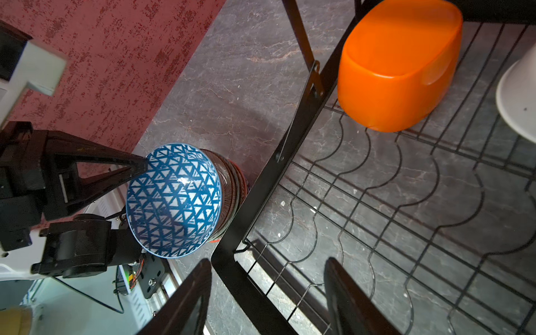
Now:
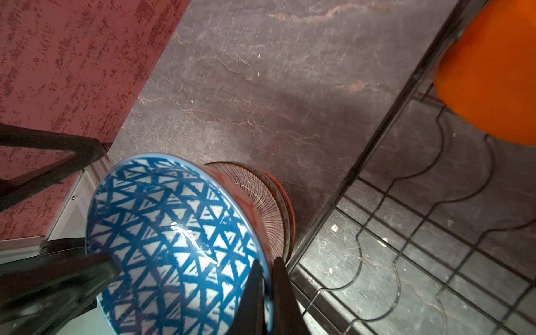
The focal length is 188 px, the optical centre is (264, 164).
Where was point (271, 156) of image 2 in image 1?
[243, 156]
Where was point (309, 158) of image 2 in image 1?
[268, 155]
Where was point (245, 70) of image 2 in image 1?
[229, 96]
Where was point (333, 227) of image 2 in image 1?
[282, 203]
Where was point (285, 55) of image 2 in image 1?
[255, 85]
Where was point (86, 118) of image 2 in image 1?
[112, 136]
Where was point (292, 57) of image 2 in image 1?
[260, 86]
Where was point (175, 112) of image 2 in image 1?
[178, 129]
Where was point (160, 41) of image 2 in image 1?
[172, 79]
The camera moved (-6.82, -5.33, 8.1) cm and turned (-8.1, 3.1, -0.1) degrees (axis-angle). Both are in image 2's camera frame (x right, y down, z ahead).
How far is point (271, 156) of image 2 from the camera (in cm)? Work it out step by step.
Match in image 1: (243, 156)
Lens distortion: small
Without the rotation = (243, 156) rotated by (8.1, -3.1, 0.1) degrees = (232, 129)
Parallax in x = 232 - 271 = -39 px
Pixels from centre = 232 - 264 = -32 px
Depth = (focal length * move right - pixels from centre * move ahead) / parallax = (188 * (-6.82) - (-32) * 8.1) / (-39) = (-1282.16 - (-259.2)) / (-39) = -1022.96 / (-39) = 26.2 cm
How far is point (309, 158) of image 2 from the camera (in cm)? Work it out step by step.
Match in image 1: (268, 155)
Lens distortion: small
Without the rotation = (268, 155) rotated by (8.1, -3.1, 0.1) degrees = (258, 128)
Parallax in x = 258 - 309 = -51 px
Pixels from centre = 258 - 264 = -6 px
Depth = (focal length * move right - pixels from centre * move ahead) / parallax = (188 * (-6.82) - (-6) * 8.1) / (-51) = (-1282.16 - (-48.6)) / (-51) = -1233.56 / (-51) = 24.2 cm
